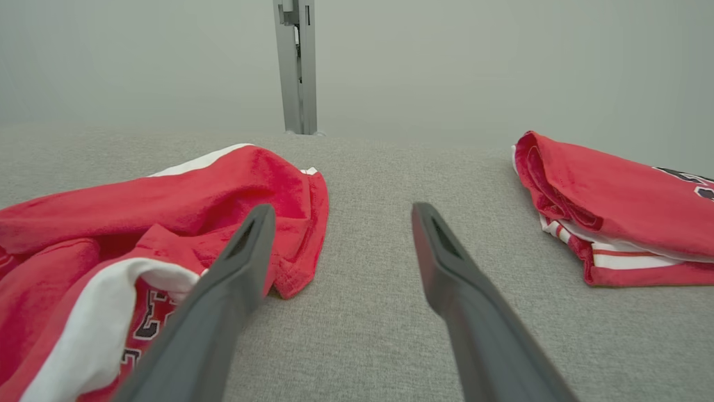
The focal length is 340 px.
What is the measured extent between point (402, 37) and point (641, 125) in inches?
20.45

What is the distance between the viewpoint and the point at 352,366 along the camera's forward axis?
0.200 metres

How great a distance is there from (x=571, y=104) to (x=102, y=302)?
2.711 ft

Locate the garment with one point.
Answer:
(94,256)

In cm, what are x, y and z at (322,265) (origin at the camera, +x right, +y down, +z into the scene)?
(-2.5, 4.8, 25.7)

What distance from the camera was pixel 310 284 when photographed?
24.2 cm

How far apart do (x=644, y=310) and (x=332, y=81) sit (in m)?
0.642

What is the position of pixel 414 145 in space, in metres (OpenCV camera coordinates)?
(0.073, -0.072, 0.447)

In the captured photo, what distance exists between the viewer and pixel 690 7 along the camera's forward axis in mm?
598

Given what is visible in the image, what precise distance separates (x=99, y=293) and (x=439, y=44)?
696 mm

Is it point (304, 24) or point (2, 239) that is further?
point (304, 24)

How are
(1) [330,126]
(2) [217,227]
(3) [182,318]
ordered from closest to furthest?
(3) [182,318]
(2) [217,227]
(1) [330,126]

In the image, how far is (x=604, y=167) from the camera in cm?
33.6

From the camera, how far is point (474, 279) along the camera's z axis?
79 millimetres

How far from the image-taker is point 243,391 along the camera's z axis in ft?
0.612

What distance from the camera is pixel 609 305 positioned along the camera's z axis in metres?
0.245

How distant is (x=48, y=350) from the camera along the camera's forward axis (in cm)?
11.2

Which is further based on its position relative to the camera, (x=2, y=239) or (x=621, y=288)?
(x=621, y=288)
